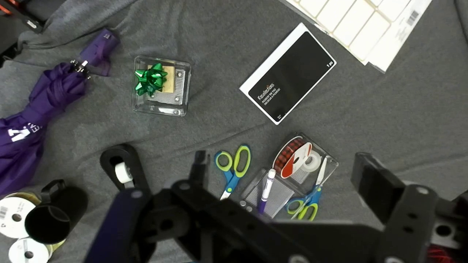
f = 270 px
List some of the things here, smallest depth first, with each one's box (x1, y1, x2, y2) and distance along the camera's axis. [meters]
- green gift bow: [135, 63, 168, 96]; 0.492 m
- purple umbrella: [0, 63, 87, 194]; 0.516 m
- black mug: [25, 180, 88, 244]; 0.521 m
- wooden block: [148, 65, 175, 93]; 0.534 m
- clear plastic tray: [132, 56, 192, 117]; 0.555 m
- red plaid ribbon spool: [273, 136, 312, 178]; 0.582 m
- purple marker: [258, 169, 276, 214]; 0.603 m
- green and blue scissors: [214, 144, 251, 200]; 0.653 m
- white ribbon spool: [301, 150, 322, 172]; 0.658 m
- clear plastic tray: [240, 133, 339, 219]; 0.676 m
- green and blue scissors: [285, 156, 330, 221]; 0.697 m

